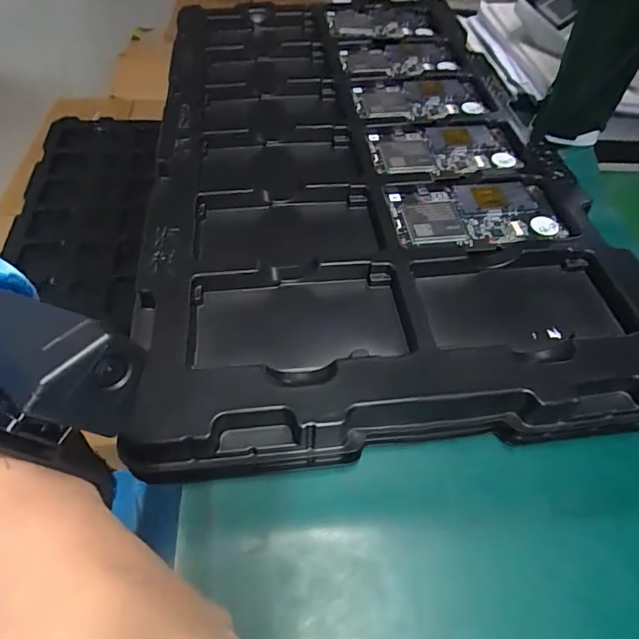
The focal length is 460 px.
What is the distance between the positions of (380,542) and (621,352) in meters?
0.177

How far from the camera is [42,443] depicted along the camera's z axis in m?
0.141

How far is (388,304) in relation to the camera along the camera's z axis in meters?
0.313

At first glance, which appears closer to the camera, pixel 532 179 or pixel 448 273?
pixel 448 273

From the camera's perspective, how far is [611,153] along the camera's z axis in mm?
566

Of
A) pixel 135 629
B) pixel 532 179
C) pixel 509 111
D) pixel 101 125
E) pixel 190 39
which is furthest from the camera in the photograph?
pixel 101 125

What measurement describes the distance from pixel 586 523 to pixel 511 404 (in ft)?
0.234

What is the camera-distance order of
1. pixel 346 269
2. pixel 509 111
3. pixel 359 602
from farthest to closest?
1. pixel 509 111
2. pixel 346 269
3. pixel 359 602

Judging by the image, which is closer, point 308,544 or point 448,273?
point 308,544

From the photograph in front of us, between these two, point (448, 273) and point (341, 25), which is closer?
point (448, 273)

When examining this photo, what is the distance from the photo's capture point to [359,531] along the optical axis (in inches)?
9.16

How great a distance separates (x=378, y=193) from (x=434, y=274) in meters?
0.085

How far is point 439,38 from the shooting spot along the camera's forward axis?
0.521m

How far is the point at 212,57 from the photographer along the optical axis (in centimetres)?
50.2

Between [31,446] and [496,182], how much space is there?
360 mm

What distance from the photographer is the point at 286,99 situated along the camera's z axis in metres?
0.461

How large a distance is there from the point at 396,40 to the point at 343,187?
0.289 metres

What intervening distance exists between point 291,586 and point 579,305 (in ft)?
0.796

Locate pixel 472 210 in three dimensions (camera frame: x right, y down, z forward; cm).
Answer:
(11.6, -8.3, 34.6)

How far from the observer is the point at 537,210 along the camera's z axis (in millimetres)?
352

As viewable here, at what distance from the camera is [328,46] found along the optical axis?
51.0 cm

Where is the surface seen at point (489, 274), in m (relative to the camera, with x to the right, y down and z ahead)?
(0.120, -0.032, 0.321)

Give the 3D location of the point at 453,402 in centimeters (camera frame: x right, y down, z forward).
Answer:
(7.4, 4.6, 25.3)
